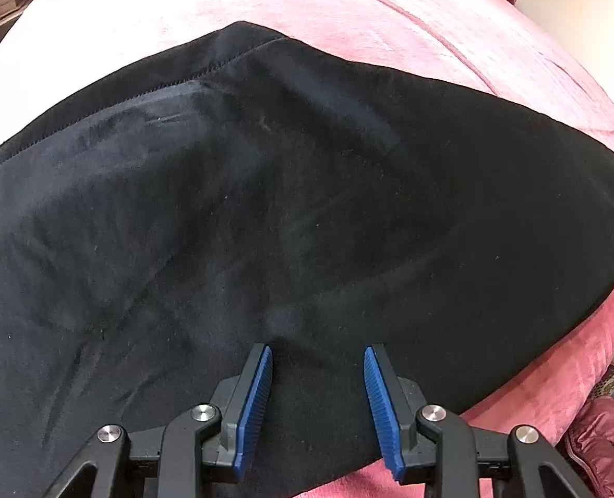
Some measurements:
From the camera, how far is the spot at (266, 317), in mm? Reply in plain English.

Looking through the camera, the spot at (266, 317) is about 143 millimeters away.

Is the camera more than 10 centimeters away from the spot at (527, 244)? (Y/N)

Y

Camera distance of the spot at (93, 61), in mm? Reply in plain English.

In this image, the depth of the spot at (93, 61) is roughly 202 millimeters.

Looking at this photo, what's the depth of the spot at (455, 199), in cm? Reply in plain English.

In camera coordinates, the spot at (455, 199) has a depth of 19 centimeters.

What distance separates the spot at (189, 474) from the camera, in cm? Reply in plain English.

Measured from the camera, the spot at (189, 474) is 5 centimeters away.

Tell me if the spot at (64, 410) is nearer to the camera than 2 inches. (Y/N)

N

